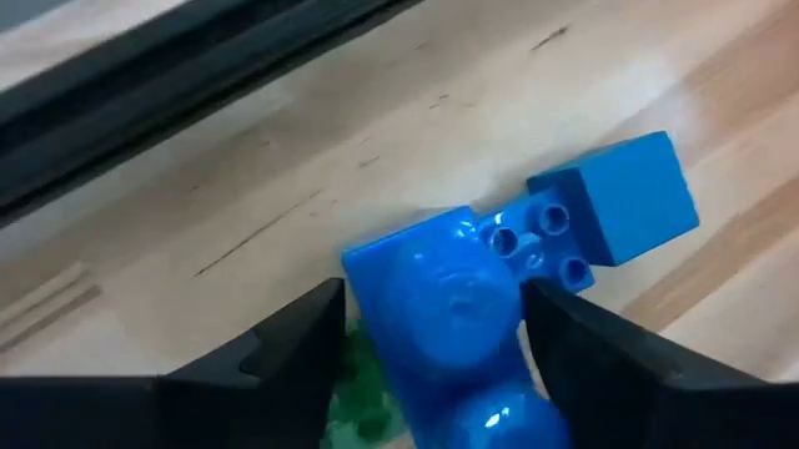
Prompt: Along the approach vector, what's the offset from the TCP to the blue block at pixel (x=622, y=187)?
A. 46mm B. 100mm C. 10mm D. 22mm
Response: C.

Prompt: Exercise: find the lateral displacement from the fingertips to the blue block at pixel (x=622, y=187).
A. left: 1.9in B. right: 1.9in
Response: B.

